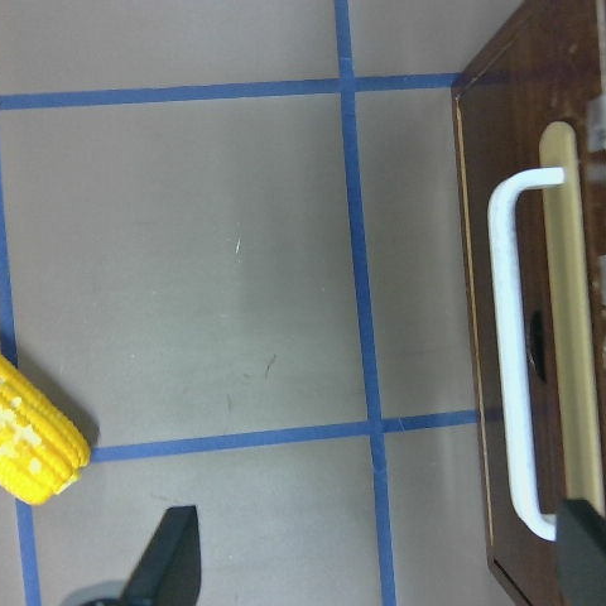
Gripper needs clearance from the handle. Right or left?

left

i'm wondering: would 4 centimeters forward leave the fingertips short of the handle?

yes

